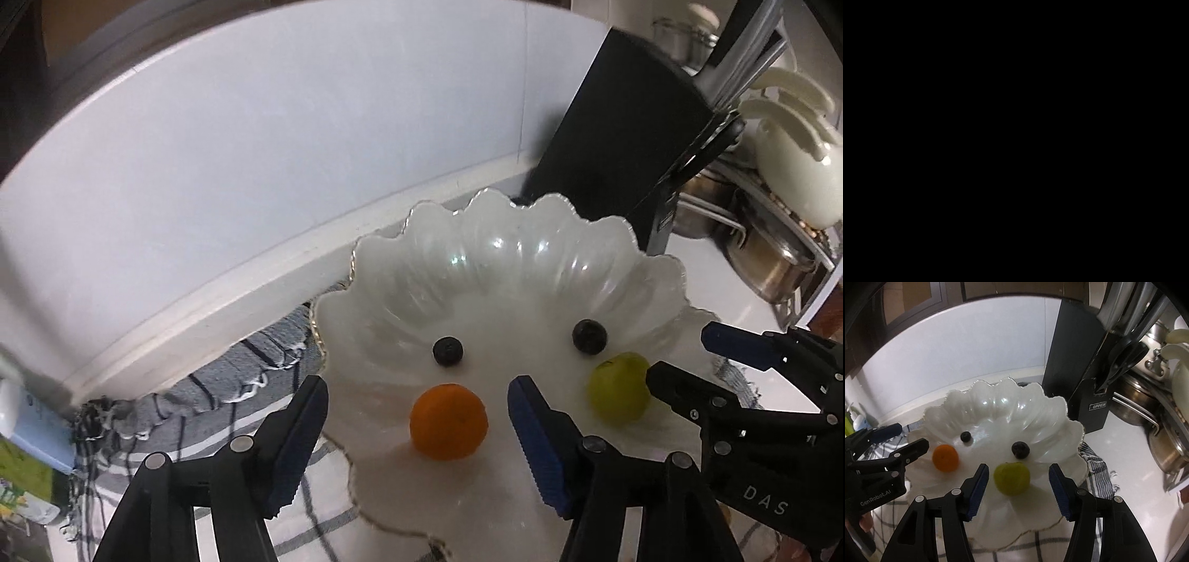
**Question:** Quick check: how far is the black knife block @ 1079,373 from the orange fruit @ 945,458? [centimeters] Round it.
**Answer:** My estimate is 23 cm.

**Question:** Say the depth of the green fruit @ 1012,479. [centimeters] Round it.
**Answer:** Around 15 cm.

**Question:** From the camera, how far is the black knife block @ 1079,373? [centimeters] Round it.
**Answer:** I'd estimate 15 cm.

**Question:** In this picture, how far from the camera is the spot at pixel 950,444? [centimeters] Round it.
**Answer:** It's 23 cm away.

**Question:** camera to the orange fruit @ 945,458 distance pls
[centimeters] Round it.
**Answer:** It's 18 cm away.

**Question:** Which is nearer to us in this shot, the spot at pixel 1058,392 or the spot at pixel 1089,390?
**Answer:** The closer one is the spot at pixel 1089,390.

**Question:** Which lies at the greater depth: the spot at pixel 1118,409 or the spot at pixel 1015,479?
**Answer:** That would be the spot at pixel 1118,409.

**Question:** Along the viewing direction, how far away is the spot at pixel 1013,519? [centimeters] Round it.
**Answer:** Roughly 13 cm.

